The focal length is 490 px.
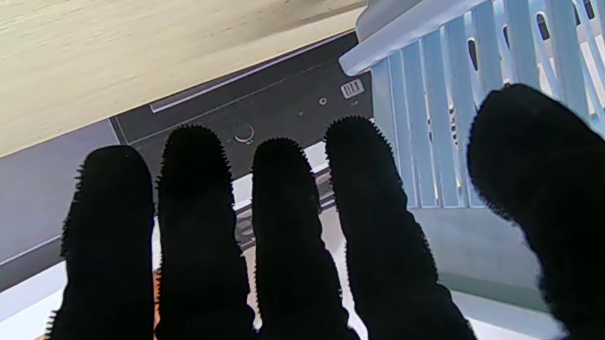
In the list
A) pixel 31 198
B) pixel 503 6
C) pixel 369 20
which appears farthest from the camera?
pixel 31 198

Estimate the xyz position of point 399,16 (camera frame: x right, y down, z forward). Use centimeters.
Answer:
(5.3, -8.4, 26.4)

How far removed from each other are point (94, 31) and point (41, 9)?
0.153 feet

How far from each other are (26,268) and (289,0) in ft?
1.23

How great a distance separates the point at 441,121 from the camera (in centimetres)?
25.4

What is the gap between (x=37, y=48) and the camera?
23.5cm

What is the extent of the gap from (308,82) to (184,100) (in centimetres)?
15.3

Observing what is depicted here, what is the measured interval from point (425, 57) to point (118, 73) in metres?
0.20

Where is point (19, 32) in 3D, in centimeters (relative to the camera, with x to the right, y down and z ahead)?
(-12.6, -6.1, 21.0)

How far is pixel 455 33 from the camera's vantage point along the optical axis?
239 mm

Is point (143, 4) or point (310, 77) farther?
point (310, 77)

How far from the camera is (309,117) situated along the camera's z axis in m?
0.58

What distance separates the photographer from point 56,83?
29.7cm

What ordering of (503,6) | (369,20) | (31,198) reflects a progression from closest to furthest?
(503,6) < (369,20) < (31,198)

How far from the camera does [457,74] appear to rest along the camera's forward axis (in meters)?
0.24

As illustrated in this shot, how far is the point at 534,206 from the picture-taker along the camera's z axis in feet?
0.24

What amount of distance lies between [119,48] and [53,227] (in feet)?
0.95

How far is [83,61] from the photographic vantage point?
0.28 m

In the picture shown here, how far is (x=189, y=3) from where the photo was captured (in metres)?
0.26

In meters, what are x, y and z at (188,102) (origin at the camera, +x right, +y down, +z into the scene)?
(-0.123, -0.073, 0.519)

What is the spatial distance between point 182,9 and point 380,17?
0.380ft

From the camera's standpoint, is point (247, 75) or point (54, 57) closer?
point (54, 57)
